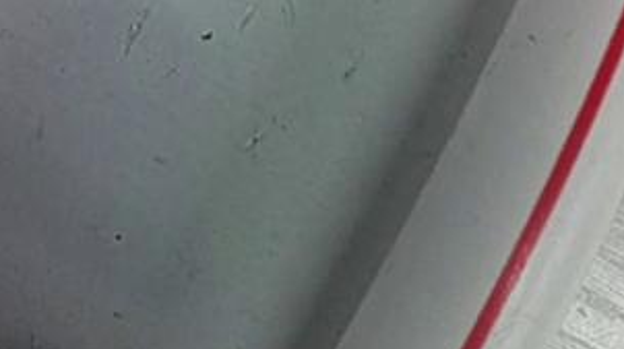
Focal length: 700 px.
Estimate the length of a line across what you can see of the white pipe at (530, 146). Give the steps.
Physical size ≈ 2.6 cm
Endpoints: (463, 112), (620, 192)
Apparent size = sqrt((620 - 463)^2 + (192 - 112)^2) = 176 px
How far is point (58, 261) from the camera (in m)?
0.10
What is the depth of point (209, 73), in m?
0.11
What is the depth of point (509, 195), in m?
0.10
